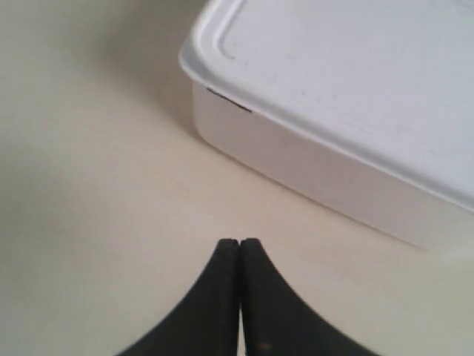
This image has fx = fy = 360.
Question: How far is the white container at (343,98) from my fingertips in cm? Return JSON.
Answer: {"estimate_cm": 10.2}

